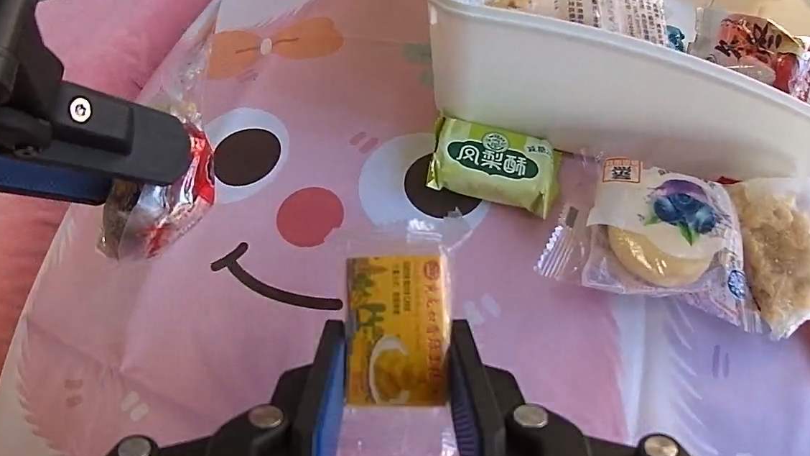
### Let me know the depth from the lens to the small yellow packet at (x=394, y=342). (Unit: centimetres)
Roughly 11.0 cm

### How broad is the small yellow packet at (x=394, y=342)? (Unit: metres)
Roughly 0.026 m

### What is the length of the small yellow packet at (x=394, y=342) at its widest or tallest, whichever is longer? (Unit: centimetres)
Roughly 4.0 cm

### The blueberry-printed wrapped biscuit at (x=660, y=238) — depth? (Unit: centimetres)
Roughly 16.7 cm

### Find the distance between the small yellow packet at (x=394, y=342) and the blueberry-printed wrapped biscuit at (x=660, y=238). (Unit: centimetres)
Roughly 13.1 cm

